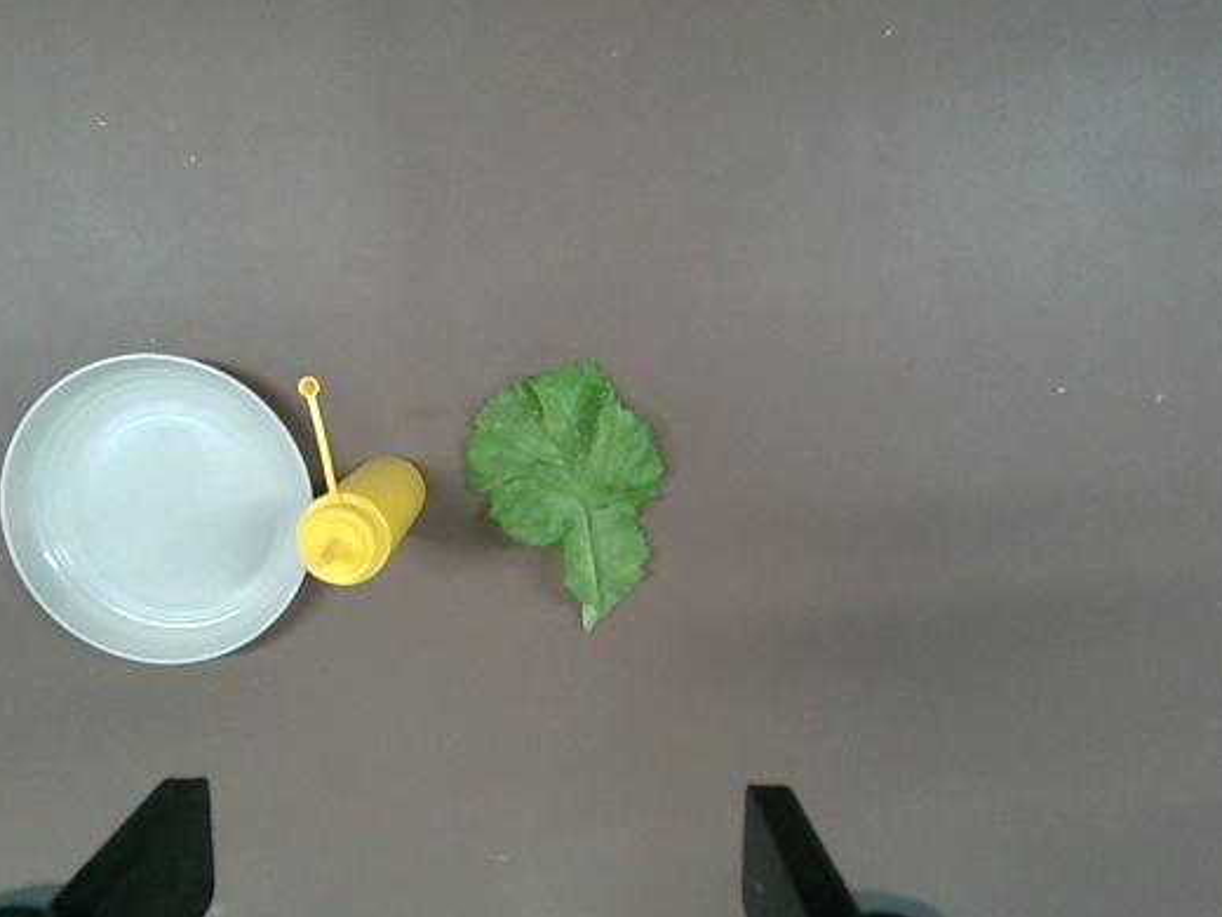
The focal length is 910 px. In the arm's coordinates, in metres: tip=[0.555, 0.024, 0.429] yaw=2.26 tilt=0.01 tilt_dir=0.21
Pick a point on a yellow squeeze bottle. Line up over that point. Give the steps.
Yellow squeeze bottle: pixel (348, 530)
Spot straight below the gripper: (526, 487)
Offset right in the picture ≈ -0.082 m
Offset up in the picture ≈ -0.001 m
Picture right, in the arm's axes = (cos(yaw), sin(yaw)) = (cos(2.26), sin(2.26)) = (-0.636, 0.772)
Picture up, in the arm's axes = (-sin(yaw), cos(yaw)) = (-0.772, -0.636)
Move = offset right × picture right + offset up × picture up = -0.082 × (-0.636, 0.772) + (-0.001) × (-0.772, -0.636) = (0.053, -0.063) m
Goal = tip + move = (0.555, 0.024) + (0.053, -0.063) = (0.608, -0.039) m
Length of the move = √(0.053² + (-0.063)²) = 0.082 m
Lined up before moving (within 0.02 m)? 0.082 ≥ 0.02, so no
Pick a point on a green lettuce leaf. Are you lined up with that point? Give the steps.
Green lettuce leaf: pixel (565, 464)
Spot straight below the gripper: (526, 487)
Offset right in the picture ≈ 0.025 m
Offset up in the picture ≈ 0.014 m
Picture right, in the arm's axes = (cos(yaw), sin(yaw)) = (cos(2.26), sin(2.26)) = (-0.636, 0.772)
Picture up, in the arm's axes = (-sin(yaw), cos(yaw)) = (-0.772, -0.636)
Move = offset right × picture right + offset up × picture up = 0.025 × (-0.636, 0.772) + 0.014 × (-0.772, -0.636) = (-0.027, 0.010) m
Goal = tip + move = (0.555, 0.024) + (-0.027, 0.010) = (0.528, 0.034) m
Length of the move = √((-0.027)² + 0.010²) = 0.029 m
Lined up (within 0.02 m)? 0.029 ≥ 0.02, so no
